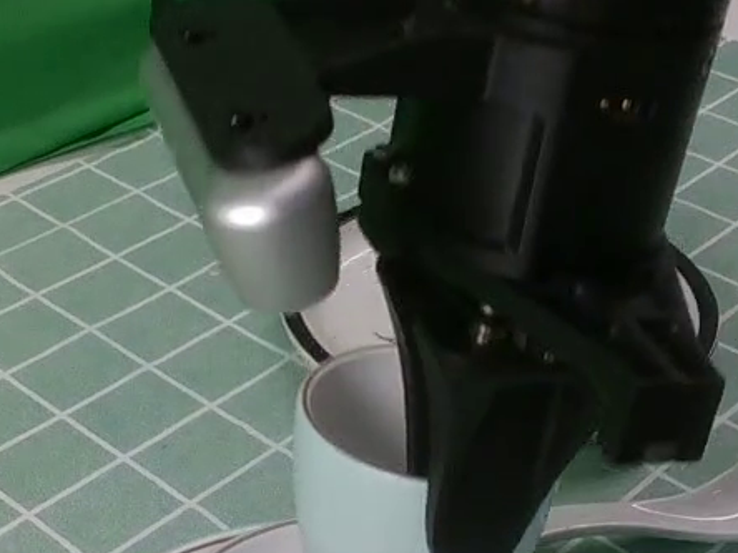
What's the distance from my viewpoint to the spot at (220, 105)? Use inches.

It's 11.9 in away.

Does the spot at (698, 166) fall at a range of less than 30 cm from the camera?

no

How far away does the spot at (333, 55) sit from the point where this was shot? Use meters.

I'd say 0.319 m.

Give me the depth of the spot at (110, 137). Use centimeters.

Roughly 83.0 cm from the viewpoint.

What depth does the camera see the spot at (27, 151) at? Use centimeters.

Roughly 80.0 cm.

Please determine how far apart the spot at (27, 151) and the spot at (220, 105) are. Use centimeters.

Looks like 52.1 cm.

